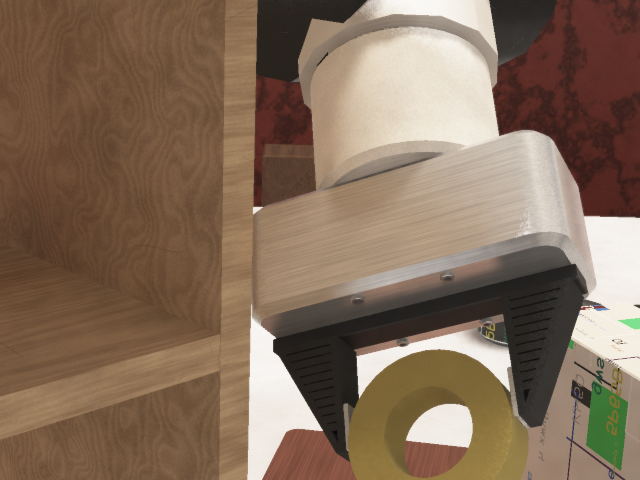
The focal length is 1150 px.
[INFO] pixel column 164, row 417 distance from lens: 377 millimetres
[INFO] depth of pixel column 502, row 447: 377 millimetres
[INFO] pixel column 66, row 203 distance from lens: 398 millimetres
[INFO] camera depth of pixel column 38, row 455: 442 millimetres
[INFO] depth of pixel column 393, row 342: 447 millimetres
[INFO] pixel column 466, row 472 depth (from camera): 379 millimetres
[INFO] depth of pixel column 75, row 220: 395 millimetres
